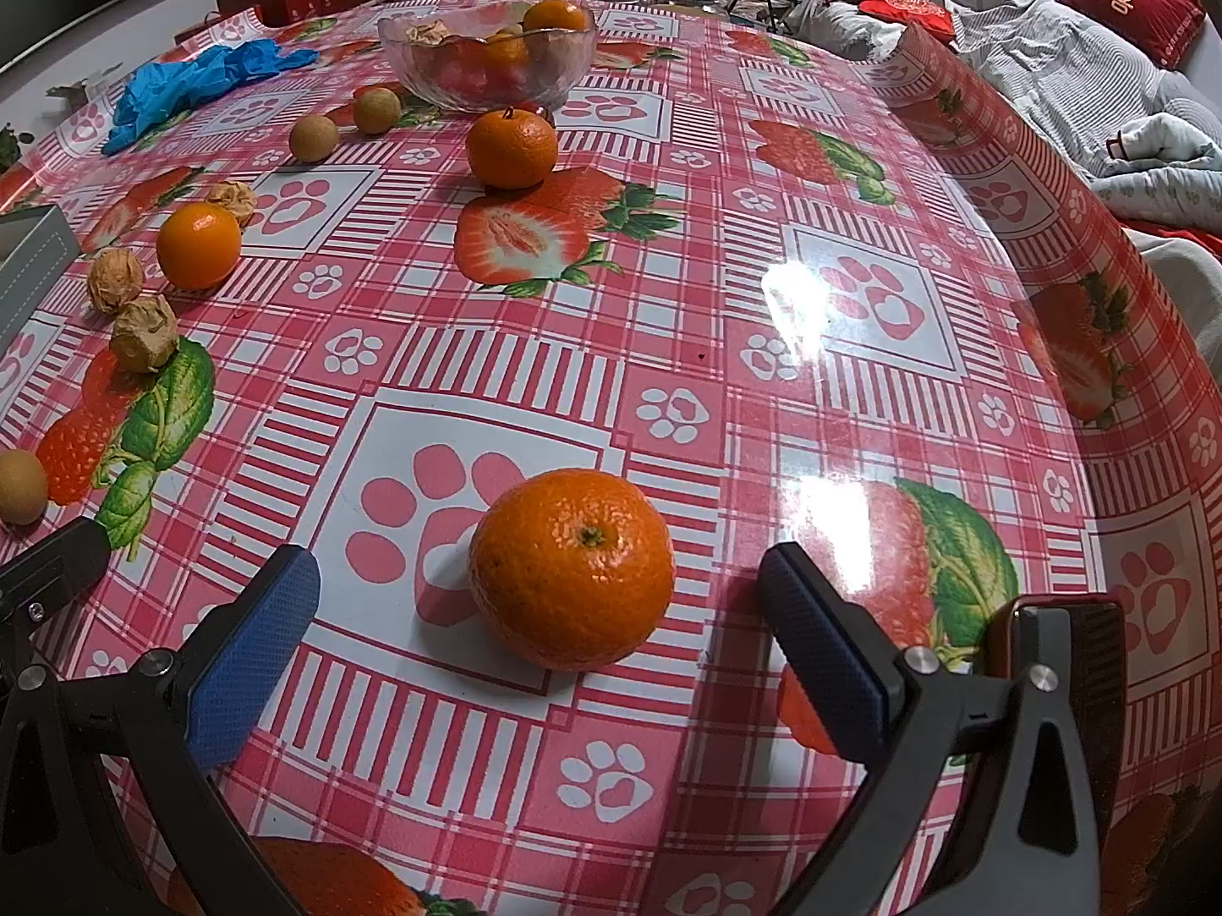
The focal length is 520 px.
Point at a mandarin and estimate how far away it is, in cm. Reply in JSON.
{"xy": [573, 567], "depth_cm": 8.2}
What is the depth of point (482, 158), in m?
0.191
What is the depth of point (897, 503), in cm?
12.0
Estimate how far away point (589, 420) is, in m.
0.138
